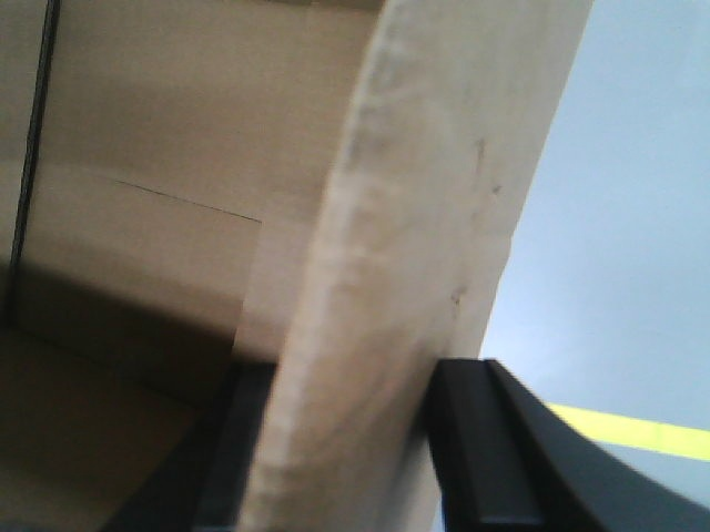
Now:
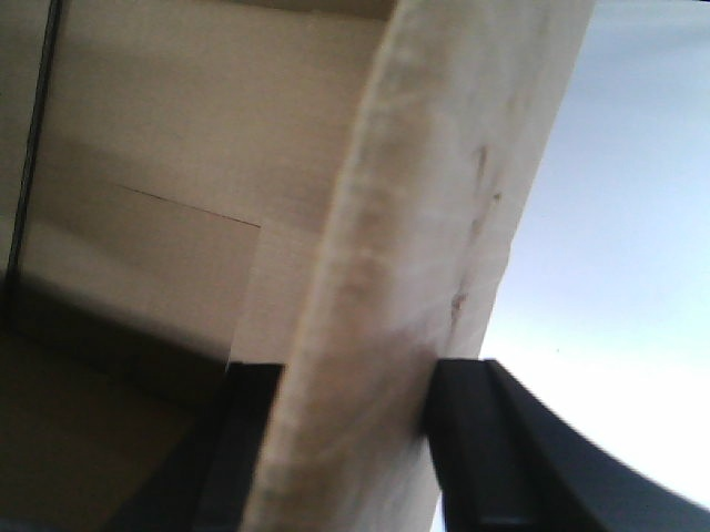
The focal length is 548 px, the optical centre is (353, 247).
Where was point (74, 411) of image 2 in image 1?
[56, 411]
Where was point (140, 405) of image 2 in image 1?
[125, 404]
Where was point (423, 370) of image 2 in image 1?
on the gripper
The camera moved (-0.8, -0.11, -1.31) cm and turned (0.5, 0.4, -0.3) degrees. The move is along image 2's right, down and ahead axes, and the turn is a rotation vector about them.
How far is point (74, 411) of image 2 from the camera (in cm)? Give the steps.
In image 1: (56, 411)
Lens distortion: small
Corrected for the turn = (56, 411) rotated by (-0.5, -0.4, 0.3) degrees = (49, 415)
Disparity in x = 49 - 74 = -25 px
Pixels from centre = 49 - 353 = -304 px
Depth = (focal length * move right - pixels from centre * move ahead) / disparity = (548 * (-0.8) - (-304) * (-1.31)) / (-25) = (-438.4 - 398.24) / (-25) = -836.64 / (-25) = 33.5 cm
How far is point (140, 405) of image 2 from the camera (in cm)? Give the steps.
In image 1: (125, 404)
Lens distortion: small
Corrected for the turn = (125, 404) rotated by (-0.5, -0.4, 0.3) degrees = (119, 408)
Disparity in x = 119 - 140 = -21 px
Pixels from centre = 119 - 353 = -234 px
Depth = (focal length * move right - pixels from centre * move ahead) / disparity = (548 * (-0.8) - (-234) * (-1.31)) / (-21) = (-438.4 - 306.54) / (-21) = -744.94 / (-21) = 35.5 cm
